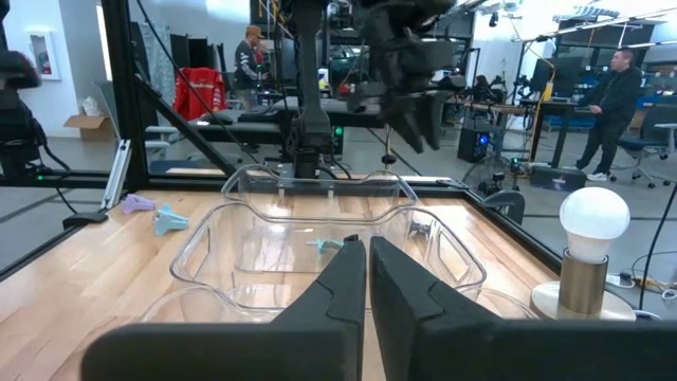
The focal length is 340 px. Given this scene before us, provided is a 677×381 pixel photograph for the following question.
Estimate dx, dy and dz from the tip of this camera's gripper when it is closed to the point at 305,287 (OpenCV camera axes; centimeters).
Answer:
(-5.0, 10.0, 32.1)

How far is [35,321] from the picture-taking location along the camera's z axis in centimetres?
34.8

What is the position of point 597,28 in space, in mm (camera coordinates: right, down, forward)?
(3183, -2011, 4145)

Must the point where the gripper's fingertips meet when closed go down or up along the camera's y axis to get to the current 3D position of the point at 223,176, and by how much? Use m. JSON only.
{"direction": "up", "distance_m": 0.055}

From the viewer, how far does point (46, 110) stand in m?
3.65

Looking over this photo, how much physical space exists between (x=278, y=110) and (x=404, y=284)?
3.794ft

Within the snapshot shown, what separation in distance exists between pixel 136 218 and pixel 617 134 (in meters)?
4.19

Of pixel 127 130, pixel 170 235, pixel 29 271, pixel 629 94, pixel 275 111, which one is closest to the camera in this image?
pixel 29 271

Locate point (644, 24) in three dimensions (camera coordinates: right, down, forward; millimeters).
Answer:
(3797, -2067, 4194)

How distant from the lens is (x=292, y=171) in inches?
29.54

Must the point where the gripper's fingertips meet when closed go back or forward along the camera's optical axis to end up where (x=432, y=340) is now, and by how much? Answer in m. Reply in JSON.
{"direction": "back", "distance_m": 0.053}

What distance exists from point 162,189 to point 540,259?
0.74 meters

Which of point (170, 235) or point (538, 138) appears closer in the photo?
point (170, 235)

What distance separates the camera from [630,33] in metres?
4.23

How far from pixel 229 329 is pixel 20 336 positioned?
43.5cm

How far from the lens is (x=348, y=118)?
3.762 ft

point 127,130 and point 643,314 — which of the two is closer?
point 643,314

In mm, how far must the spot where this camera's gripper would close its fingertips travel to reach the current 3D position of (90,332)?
362

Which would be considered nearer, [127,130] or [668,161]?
[127,130]

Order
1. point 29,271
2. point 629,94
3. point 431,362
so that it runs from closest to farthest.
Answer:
1. point 431,362
2. point 29,271
3. point 629,94

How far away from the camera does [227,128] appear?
1.16 m

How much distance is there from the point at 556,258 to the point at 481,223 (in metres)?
0.16

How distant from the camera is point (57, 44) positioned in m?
3.50

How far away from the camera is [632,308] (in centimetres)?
37.3

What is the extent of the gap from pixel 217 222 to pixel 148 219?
0.980ft

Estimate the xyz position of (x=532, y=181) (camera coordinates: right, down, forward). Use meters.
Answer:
(1.992, -0.112, 3.466)

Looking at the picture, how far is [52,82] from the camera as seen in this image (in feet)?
11.77
